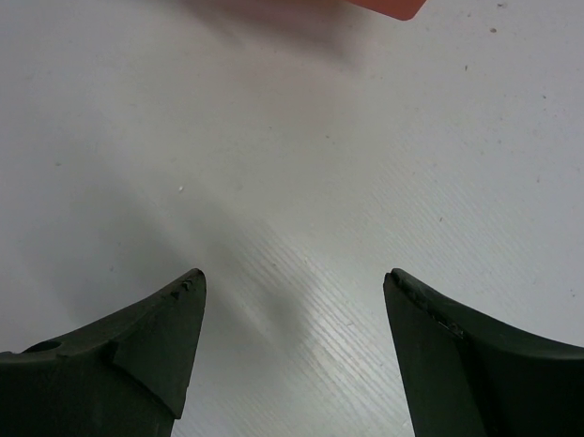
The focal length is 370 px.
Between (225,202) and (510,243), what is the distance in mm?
212

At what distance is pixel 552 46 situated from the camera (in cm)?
31.2

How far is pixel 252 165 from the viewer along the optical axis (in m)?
0.253

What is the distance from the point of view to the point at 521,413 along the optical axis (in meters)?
0.059

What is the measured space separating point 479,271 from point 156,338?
24.0 cm

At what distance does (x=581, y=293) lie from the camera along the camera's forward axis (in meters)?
0.274

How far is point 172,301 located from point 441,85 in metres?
0.268

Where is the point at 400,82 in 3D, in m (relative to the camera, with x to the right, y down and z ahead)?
(0.084, -0.105, 0.282)

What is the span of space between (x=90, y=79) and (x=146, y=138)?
55 mm

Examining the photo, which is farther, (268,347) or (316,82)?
(316,82)

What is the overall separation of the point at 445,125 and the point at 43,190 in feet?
0.929

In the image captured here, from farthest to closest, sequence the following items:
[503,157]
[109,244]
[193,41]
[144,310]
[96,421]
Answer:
[503,157] → [193,41] → [109,244] → [144,310] → [96,421]

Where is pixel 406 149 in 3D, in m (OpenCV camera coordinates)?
(0.085, -0.051, 0.273)

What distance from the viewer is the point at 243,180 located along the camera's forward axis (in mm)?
250

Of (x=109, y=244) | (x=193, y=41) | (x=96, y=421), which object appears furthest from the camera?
(x=193, y=41)

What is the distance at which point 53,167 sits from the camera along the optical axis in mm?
234

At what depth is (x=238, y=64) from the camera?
0.869ft

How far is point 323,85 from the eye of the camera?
272 millimetres

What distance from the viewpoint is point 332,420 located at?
0.761ft

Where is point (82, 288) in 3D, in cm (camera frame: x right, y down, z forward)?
(-12.7, 4.2, 22.4)

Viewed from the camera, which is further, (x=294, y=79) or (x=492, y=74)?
(x=492, y=74)

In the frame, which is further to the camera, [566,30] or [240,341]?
[566,30]

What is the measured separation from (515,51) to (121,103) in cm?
31.5
